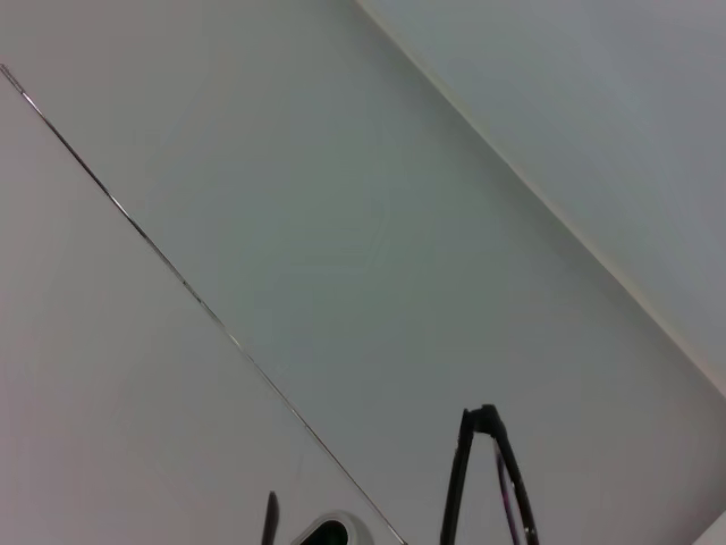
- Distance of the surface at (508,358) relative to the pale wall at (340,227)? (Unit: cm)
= 23.0
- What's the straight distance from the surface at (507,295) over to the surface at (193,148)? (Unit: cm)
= 37.3
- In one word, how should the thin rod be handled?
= Gently
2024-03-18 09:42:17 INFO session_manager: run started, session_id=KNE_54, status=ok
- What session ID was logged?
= The logged session ID is KNE_54.
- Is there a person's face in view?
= No, no face is visible.
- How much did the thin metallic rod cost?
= The photo can't show what the rod cost.
